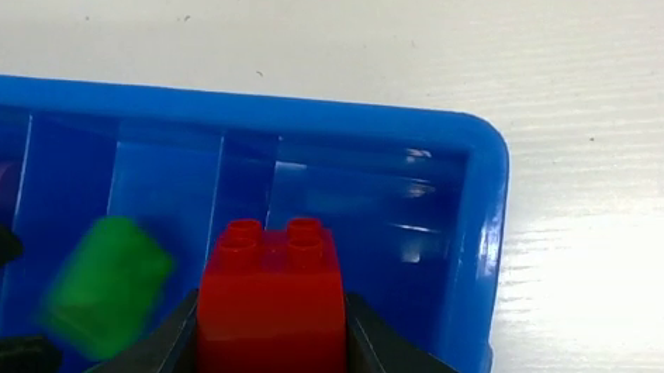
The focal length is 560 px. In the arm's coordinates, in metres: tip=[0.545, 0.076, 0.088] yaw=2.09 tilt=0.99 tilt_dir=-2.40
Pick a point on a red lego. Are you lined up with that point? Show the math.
Red lego: at (270, 299)
Where the gripper would land if lowered vertically: (272, 302)
Error right in the picture ≈ 0.008 m
Error up in the picture ≈ 0.002 m
Picture right, in the arm's axes = (cos(yaw), sin(yaw)) = (cos(2.09), sin(2.09)) = (-0.496, 0.868)
Picture up, in the arm's axes = (-sin(yaw), cos(yaw)) = (-0.868, -0.496)
Move = error right × picture right + error up × picture up = 0.008 × (-0.496, 0.868) + 0.002 × (-0.868, -0.496) = (-0.006, 0.006) m
Goal = tip + move = (0.545, 0.076) + (-0.006, 0.006) = (0.539, 0.082) m
Length of the move = √((-0.006)² + 0.006²) = 0.008 m
Lined up (within 0.02 m)? 0.008 < 0.02, so yes
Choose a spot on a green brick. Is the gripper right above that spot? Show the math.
Green brick: at (101, 299)
Where the gripper would land if lowered vertically: (272, 302)
Error right in the picture ≈ -0.085 m
Error up in the picture ≈ -0.001 m
Picture right, in the arm's axes = (cos(yaw), sin(yaw)) = (cos(2.09), sin(2.09)) = (-0.496, 0.868)
Picture up, in the arm's axes = (-sin(yaw), cos(yaw)) = (-0.868, -0.496)
Move = error right × picture right + error up × picture up = -0.085 × (-0.496, 0.868) + (-0.001) × (-0.868, -0.496) = (0.043, -0.073) m
Goal = tip + move = (0.545, 0.076) + (0.043, -0.073) = (0.588, 0.003) m
Length of the move = √(0.043² + (-0.073)²) = 0.085 m
Lined up (within 0.02 m)? 0.085 ≥ 0.02, so no
